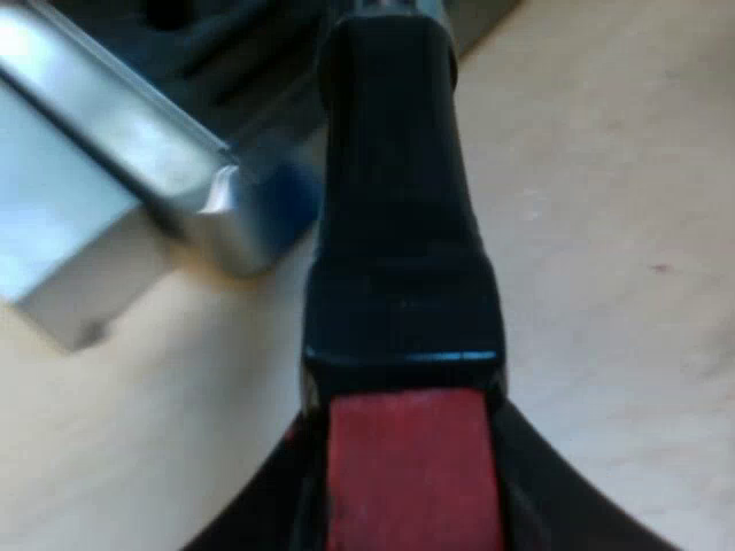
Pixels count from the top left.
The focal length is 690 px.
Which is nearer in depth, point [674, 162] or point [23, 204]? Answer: Point [23, 204]
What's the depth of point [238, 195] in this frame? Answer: ~23.2 cm
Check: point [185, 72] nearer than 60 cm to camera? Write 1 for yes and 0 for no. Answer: 1
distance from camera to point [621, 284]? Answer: ~28.4 cm
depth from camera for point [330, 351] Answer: ~8.9 cm
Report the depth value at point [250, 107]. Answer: ~23.8 cm
